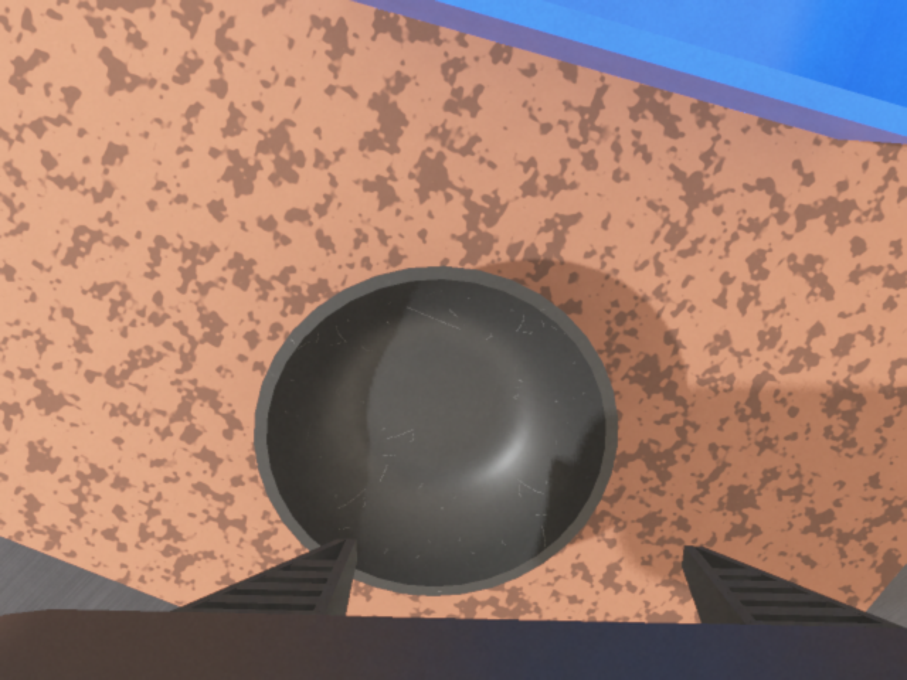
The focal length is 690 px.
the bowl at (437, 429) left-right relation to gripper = Left
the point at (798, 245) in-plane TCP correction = Right 7.7 cm and up 4.5 cm
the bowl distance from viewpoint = 19.2 cm
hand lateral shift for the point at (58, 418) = Left 12.2 cm
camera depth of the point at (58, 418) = 19.1 cm
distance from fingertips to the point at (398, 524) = 6.8 cm
